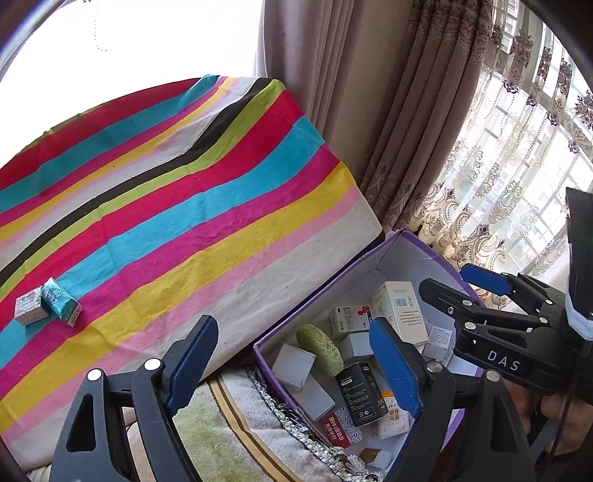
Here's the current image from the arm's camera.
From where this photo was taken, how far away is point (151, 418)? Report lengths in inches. I'd estimate 1.7 inches.
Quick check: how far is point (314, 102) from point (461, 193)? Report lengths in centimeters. Just about 74.9 centimeters.
